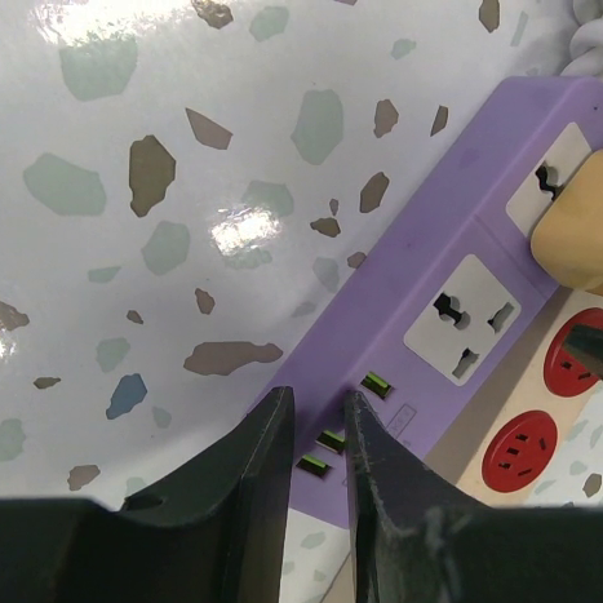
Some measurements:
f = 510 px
Dragging the beige power strip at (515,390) to the right in the image: toward the centre or away from the centre?
Answer:
away from the centre
Suppose a half-photo thumbnail must include the beige power strip. Which half, right or left, should it show?
Answer:
right
